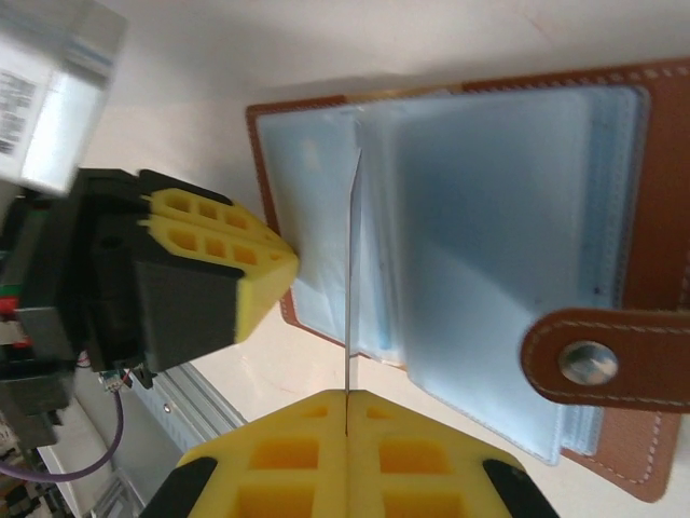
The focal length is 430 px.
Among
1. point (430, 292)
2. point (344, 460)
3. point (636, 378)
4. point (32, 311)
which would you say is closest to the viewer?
point (344, 460)

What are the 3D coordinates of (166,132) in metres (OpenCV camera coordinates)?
(-0.103, -0.074, 0.247)

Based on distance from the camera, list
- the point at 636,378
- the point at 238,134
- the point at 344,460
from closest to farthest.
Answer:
the point at 344,460
the point at 636,378
the point at 238,134

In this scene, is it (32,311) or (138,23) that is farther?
(138,23)

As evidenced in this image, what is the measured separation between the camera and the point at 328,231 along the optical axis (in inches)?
6.49

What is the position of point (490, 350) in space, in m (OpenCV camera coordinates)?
(0.045, 0.028, 0.128)

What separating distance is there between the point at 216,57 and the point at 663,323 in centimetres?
19.6

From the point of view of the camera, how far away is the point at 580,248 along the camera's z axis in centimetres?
10.2

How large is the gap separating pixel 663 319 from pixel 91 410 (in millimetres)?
819

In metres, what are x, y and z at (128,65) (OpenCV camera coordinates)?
(-0.129, -0.117, 0.254)

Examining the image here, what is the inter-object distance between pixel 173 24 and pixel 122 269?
0.462ft

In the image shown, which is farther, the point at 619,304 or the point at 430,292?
the point at 430,292

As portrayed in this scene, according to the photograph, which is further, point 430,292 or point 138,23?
point 138,23

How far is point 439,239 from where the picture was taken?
129mm

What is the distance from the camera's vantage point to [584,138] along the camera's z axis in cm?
9.4

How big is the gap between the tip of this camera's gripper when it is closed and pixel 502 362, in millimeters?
56

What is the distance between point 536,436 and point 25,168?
16.2 cm

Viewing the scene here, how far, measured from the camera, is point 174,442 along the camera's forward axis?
0.426 m

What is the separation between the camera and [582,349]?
3.38 inches

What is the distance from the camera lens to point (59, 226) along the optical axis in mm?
130

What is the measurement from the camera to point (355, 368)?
0.193 meters

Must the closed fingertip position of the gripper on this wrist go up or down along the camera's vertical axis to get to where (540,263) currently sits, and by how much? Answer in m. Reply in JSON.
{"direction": "up", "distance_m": 0.032}

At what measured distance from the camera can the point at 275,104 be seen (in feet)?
0.575

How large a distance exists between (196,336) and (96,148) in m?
0.248

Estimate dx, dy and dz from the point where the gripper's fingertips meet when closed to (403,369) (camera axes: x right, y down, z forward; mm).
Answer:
(23, 10, 75)

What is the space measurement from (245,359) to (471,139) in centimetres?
20.3

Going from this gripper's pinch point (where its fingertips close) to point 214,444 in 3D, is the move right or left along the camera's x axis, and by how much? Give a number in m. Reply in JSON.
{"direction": "left", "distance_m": 0.022}
